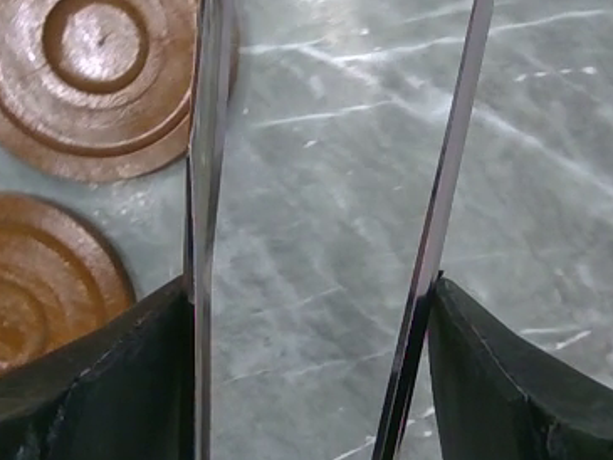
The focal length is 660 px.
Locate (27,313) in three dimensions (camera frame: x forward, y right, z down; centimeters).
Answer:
(27.2, -11.2, 3.3)

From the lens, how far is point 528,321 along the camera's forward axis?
0.28m

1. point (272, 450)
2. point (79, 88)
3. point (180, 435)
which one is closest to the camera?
point (180, 435)

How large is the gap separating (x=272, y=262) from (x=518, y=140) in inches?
4.48

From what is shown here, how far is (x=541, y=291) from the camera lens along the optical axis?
27.7 cm

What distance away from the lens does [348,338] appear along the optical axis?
0.28 m

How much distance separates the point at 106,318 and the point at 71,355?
17.5cm

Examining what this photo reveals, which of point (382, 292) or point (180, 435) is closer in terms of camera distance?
point (180, 435)

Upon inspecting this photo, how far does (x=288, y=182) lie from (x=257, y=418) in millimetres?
101

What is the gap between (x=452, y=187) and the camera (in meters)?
0.27

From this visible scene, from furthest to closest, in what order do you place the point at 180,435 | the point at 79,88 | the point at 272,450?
the point at 272,450
the point at 79,88
the point at 180,435

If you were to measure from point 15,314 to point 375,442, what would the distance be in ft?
0.52

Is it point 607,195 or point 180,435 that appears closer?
point 180,435

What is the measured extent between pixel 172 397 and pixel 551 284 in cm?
19.8

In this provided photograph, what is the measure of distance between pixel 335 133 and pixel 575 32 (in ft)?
0.35

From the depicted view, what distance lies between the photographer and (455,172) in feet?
0.89

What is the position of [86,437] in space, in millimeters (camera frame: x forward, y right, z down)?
(86, -28, 26)

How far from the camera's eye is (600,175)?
0.891 feet

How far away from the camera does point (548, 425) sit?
0.225ft

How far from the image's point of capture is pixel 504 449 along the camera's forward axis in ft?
0.27

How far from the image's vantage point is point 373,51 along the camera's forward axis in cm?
26.6

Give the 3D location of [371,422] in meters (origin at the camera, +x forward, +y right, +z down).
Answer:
(0.283, 0.028, 0.082)
